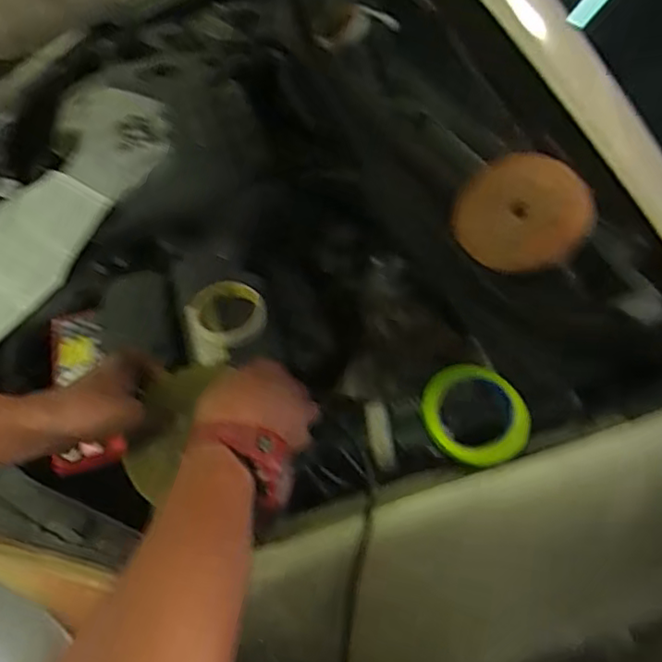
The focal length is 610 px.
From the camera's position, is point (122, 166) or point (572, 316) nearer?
point (572, 316)

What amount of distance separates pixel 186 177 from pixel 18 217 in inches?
11.36

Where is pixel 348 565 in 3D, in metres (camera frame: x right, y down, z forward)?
(0.017, 0.231, 0.605)

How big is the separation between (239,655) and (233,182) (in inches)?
28.92

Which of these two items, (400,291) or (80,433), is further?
(400,291)

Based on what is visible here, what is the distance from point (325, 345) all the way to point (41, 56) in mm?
1136

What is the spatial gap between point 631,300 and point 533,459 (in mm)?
195

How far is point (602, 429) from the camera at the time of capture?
1.924ft

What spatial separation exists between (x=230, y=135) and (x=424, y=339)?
567mm

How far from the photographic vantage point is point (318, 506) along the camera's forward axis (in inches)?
24.07

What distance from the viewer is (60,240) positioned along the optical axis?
964mm

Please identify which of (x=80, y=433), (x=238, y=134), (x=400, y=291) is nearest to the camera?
(x=80, y=433)

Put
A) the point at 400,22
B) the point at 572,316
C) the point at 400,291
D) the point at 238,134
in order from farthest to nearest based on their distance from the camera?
1. the point at 238,134
2. the point at 400,22
3. the point at 400,291
4. the point at 572,316

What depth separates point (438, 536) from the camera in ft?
1.986

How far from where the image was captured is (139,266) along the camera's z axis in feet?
3.107

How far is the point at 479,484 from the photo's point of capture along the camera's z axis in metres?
0.596

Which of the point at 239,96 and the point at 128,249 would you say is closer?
the point at 128,249

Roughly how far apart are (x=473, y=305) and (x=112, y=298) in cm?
51.5

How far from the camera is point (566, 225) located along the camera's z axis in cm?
67.8

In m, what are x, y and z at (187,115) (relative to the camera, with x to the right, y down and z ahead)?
(-0.271, -0.407, 1.158)

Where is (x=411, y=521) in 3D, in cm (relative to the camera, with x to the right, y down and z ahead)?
(7.9, 18.5, 59.7)

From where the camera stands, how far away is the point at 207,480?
0.396 meters

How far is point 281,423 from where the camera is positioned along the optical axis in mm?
483
